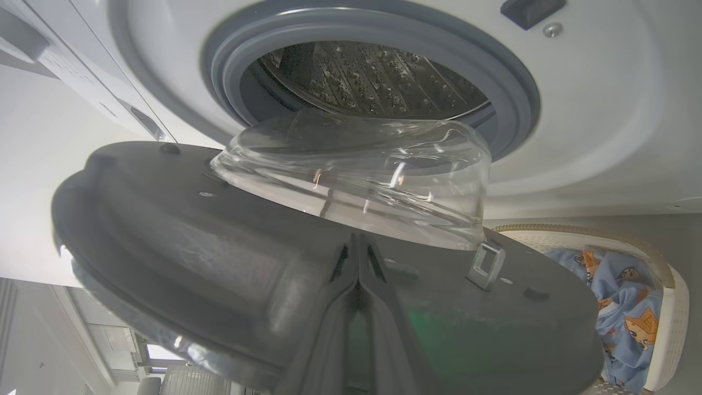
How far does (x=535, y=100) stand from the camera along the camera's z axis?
191 mm

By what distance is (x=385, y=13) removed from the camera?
0.481 ft

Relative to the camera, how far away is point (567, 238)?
42.9 centimetres

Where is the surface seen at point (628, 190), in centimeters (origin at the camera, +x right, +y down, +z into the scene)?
(32.0, -0.8, 29.4)

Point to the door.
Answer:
[192, 235]

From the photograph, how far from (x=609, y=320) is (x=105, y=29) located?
619 mm

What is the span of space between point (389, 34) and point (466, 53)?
0.047 metres

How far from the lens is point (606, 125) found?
19.9 cm

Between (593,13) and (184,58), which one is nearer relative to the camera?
(593,13)

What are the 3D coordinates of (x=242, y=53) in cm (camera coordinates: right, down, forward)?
(-8.0, -10.9, 20.2)

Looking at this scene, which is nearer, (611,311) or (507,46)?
(507,46)

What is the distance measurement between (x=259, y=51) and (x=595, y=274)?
52.9cm

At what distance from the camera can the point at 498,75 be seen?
6.75 inches

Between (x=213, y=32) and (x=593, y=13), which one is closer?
(x=593, y=13)

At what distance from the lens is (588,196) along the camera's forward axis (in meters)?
0.343

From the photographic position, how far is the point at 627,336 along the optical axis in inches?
12.53

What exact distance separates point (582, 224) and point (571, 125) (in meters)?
0.312

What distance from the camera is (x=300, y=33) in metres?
0.173
